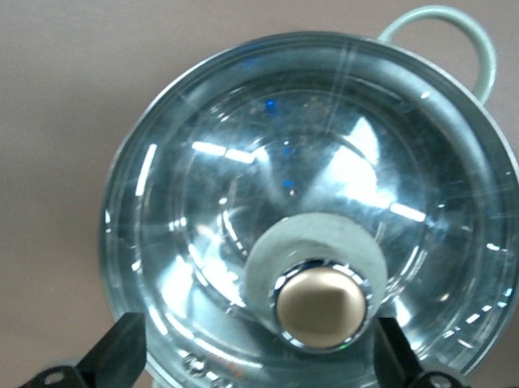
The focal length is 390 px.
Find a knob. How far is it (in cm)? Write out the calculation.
Position in the image: (324, 302)
Opposite edges: (276, 333), (354, 223)
Apparent size = sqrt((354 - 276)**2 + (333 - 223)**2) = 135 px
True size ~ 6.0 cm
Depth = focal length * true size / apparent size = 390 * 6.0 / 135 = 17.3 cm
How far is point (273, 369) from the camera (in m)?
0.24
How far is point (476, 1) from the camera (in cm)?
31.8
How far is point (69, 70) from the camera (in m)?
0.33
